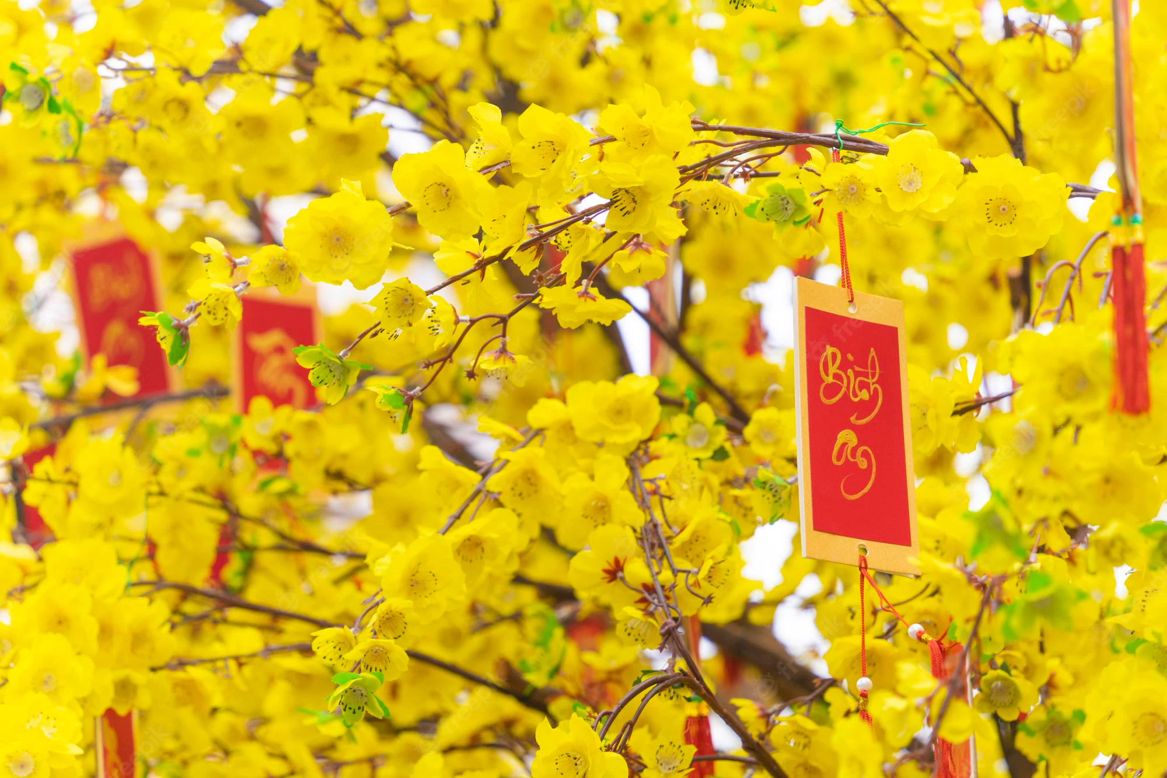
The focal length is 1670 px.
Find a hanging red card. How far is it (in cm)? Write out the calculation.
Pixel: (853, 430)
Edge pixels: (841, 290), (874, 568)
Size in pixels = √((874 - 841)² + (568 - 290)²) = 280 px
Actual size ≈ 10.9 cm
Depth = focal length × actual size / size in pixels = 1670 × 10.9 / 280 = 65.0 cm
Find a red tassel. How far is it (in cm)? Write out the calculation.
Pixel: (1128, 328)
Edge pixels: (1131, 242), (1133, 412)
Size in pixels = √((1133 - 1131)² + (412 - 242)²) = 170 px
Actual size ≈ 5.5 cm
Depth = focal length × actual size / size in pixels = 1670 × 5.5 / 170 = 54.0 cm
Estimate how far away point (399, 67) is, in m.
0.929
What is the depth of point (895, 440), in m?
0.662
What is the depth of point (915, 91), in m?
0.938
